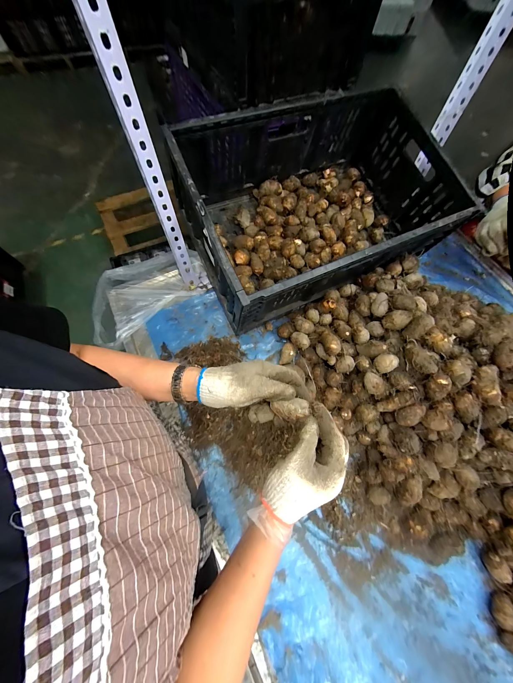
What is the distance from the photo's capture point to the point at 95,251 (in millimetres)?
1872

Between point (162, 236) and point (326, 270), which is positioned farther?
point (162, 236)

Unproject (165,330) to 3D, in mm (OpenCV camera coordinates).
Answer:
(-242, -31, 626)

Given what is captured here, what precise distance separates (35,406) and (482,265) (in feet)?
3.52

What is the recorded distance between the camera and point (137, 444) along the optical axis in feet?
0.78

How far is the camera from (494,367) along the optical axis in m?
0.42

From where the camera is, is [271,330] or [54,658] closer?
[54,658]

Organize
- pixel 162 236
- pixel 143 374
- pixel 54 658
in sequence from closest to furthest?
pixel 54 658 → pixel 143 374 → pixel 162 236

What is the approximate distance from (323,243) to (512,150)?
532mm

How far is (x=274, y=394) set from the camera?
0.31m

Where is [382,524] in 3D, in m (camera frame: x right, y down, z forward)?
(0.251, 0.367, 0.470)

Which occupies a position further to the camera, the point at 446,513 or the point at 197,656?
the point at 446,513

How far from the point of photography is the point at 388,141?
631mm

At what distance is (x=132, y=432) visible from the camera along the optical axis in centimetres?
24.2

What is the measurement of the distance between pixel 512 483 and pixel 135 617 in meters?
0.58

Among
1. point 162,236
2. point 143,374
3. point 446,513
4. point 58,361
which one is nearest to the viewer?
point 58,361

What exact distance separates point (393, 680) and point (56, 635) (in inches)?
22.82

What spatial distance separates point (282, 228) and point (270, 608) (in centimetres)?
83.6

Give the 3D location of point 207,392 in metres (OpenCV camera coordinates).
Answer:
(-0.065, 0.069, 0.315)

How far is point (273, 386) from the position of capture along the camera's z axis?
12.26 inches

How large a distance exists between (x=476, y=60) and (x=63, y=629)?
3.252 feet

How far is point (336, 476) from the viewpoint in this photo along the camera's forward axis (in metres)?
0.26

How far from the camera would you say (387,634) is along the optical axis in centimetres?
40.5
